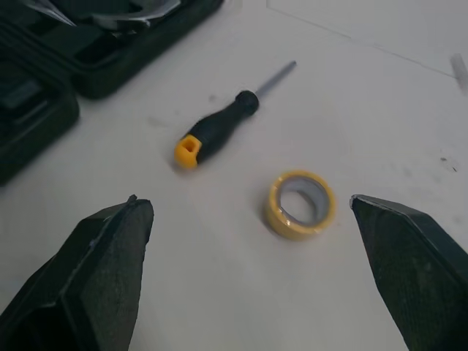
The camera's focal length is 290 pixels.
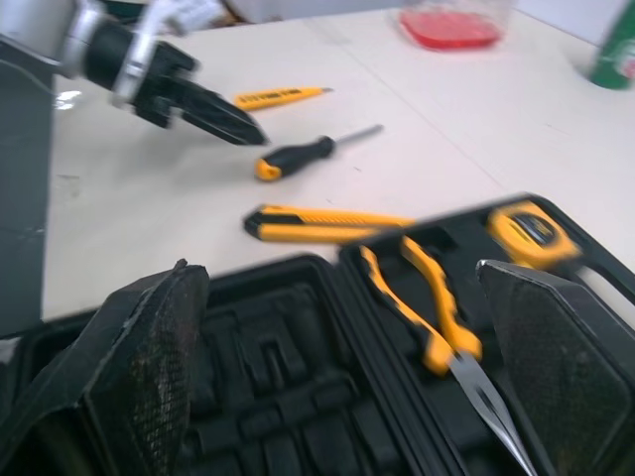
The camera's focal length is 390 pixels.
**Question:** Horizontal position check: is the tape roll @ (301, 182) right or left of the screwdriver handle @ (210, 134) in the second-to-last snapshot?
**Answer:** right

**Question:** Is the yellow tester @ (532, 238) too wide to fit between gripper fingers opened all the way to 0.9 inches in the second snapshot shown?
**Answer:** yep

